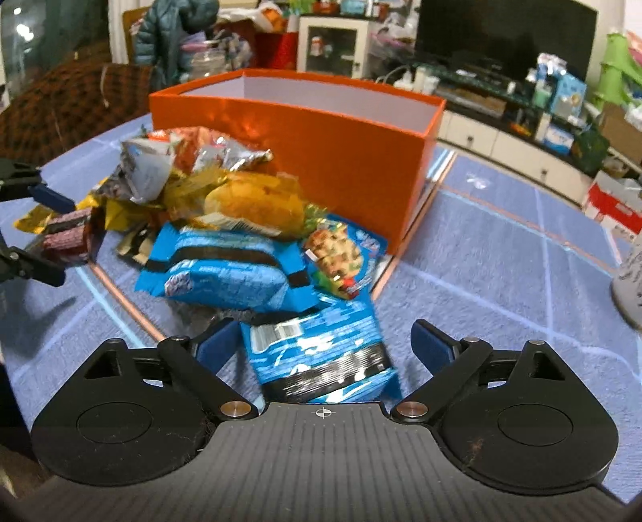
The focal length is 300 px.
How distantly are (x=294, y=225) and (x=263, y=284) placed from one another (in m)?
0.060

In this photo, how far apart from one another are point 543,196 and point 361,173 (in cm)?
35.7

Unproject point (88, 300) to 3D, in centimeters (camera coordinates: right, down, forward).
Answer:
(-18.6, 3.7, 17.6)

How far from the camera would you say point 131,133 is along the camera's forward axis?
441 mm

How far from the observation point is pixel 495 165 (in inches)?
49.39

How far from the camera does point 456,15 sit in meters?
1.154

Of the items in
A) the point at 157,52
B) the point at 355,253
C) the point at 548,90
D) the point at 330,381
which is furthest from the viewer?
the point at 157,52

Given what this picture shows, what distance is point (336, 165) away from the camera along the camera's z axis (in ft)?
0.694

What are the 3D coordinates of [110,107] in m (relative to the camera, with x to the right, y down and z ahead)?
(-1.045, -0.693, 1.025)

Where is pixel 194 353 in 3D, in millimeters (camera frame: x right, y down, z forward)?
(-45, 34, 89)

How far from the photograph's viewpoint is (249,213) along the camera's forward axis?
170mm

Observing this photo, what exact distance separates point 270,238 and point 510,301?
0.196 m

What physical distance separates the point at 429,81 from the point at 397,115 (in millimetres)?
1263

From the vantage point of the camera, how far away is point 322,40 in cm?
152.6

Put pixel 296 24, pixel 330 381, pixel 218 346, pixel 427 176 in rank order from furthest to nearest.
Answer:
pixel 296 24 → pixel 427 176 → pixel 330 381 → pixel 218 346

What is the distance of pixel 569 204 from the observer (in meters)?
1.093

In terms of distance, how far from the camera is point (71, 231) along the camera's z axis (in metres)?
0.193

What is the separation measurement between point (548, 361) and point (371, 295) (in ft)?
0.480

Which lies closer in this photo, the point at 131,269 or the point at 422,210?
the point at 131,269

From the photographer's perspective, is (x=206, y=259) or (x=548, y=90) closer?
(x=206, y=259)

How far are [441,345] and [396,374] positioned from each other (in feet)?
0.153

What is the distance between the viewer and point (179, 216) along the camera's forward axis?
0.169 metres

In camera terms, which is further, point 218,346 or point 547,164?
point 547,164
